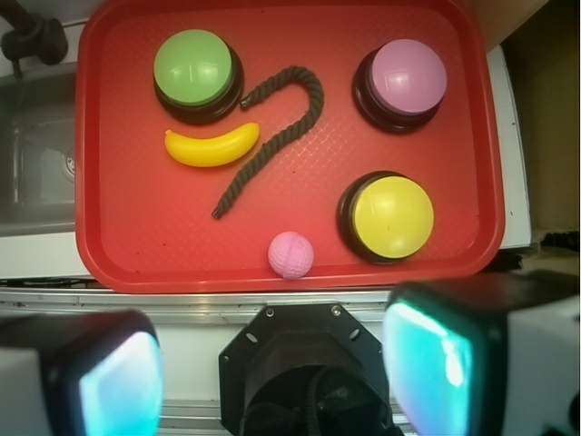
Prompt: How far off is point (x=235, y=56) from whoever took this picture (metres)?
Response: about 0.277m

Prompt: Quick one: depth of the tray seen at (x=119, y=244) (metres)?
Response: about 0.287m

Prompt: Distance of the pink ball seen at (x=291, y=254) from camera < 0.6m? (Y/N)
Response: Y

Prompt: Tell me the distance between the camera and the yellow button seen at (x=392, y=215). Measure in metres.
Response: about 0.253m

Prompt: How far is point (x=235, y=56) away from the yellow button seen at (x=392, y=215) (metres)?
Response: about 0.205m

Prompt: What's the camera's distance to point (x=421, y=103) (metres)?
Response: about 0.265m

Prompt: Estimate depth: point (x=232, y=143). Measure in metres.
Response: about 0.275m

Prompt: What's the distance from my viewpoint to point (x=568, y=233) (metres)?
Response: about 0.278m

